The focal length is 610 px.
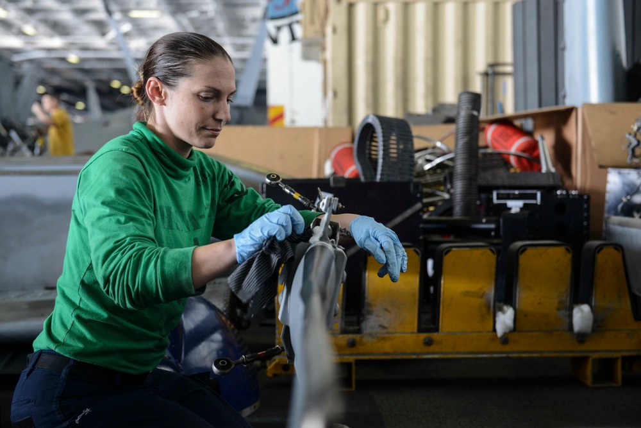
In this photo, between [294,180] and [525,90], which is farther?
[525,90]

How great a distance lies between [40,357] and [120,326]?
21 cm

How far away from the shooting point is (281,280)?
1.38 metres

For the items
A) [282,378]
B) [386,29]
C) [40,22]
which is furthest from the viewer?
[40,22]

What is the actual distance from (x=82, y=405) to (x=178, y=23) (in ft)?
54.7

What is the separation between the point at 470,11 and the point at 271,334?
5001 mm

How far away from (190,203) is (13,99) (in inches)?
582

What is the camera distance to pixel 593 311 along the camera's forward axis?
2.81 metres

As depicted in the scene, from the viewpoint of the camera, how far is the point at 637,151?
3.52 m

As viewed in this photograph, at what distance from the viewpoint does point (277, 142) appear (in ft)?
18.6

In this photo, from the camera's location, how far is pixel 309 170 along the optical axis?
18.4 feet

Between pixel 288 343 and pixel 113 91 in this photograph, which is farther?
pixel 113 91

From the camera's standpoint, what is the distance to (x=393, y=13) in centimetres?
695

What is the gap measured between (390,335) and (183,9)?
1475 centimetres

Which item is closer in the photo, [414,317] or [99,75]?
[414,317]

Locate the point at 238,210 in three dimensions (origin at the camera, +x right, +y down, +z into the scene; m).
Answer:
(-0.24, -0.01, 1.79)

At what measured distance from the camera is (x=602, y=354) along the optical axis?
283 centimetres

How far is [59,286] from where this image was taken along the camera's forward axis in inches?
57.5

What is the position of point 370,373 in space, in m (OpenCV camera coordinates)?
(0.26, 0.83, 3.19)

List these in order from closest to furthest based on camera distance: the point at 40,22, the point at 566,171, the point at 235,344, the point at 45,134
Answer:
1. the point at 235,344
2. the point at 566,171
3. the point at 45,134
4. the point at 40,22

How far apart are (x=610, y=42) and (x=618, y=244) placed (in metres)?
1.66

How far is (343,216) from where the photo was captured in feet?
5.53

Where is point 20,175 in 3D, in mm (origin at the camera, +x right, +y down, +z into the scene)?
(-1636, -210, 3320)
